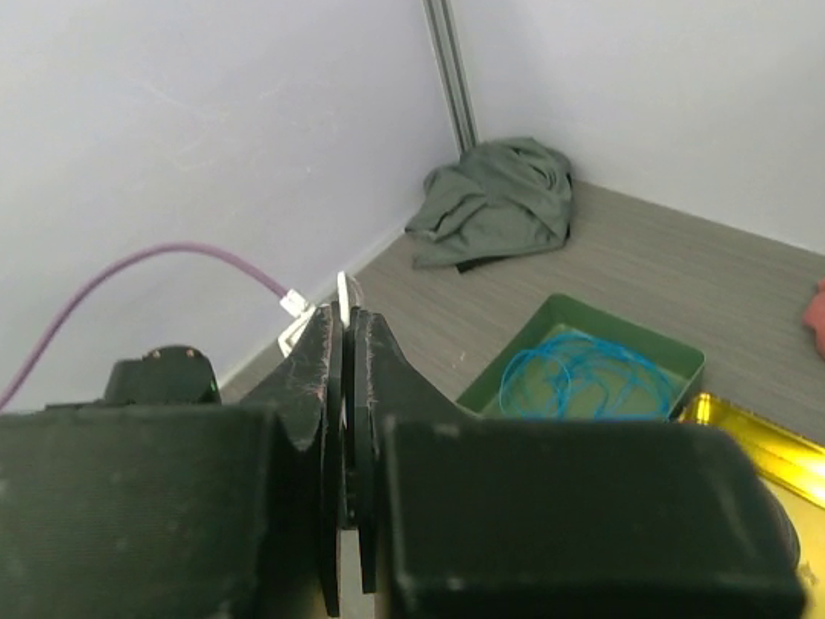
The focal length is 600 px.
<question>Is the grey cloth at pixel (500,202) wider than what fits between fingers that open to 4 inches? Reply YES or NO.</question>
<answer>YES</answer>
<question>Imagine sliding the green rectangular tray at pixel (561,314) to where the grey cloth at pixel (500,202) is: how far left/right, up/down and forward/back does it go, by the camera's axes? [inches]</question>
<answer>1.6 inches to the left, then 5.9 inches up, then 6.1 inches forward</answer>
